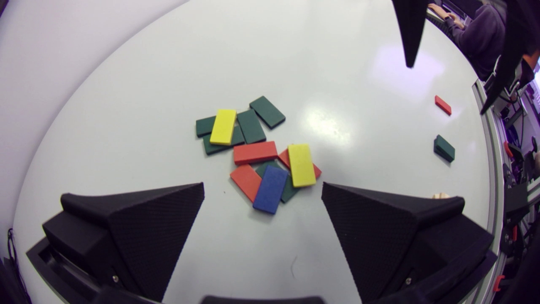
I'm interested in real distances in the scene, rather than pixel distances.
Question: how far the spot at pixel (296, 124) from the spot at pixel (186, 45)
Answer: 258 mm.

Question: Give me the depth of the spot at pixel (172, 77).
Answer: 264 mm.

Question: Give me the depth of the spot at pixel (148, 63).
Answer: 291 mm.

